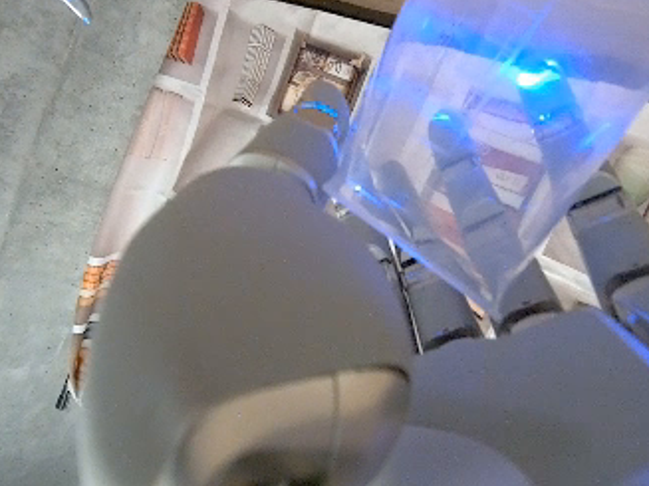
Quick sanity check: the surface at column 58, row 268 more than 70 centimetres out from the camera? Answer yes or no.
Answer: yes
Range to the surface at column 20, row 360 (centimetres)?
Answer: About 109.6 centimetres.
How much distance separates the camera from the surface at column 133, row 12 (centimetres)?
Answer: 94.7 centimetres from the camera.
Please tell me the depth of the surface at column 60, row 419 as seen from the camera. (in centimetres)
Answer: Depth: 125.9 centimetres.
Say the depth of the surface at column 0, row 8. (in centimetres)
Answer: Its depth is about 78.3 centimetres.
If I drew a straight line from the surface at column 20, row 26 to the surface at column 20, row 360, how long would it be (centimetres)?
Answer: Approximately 70.6 centimetres.
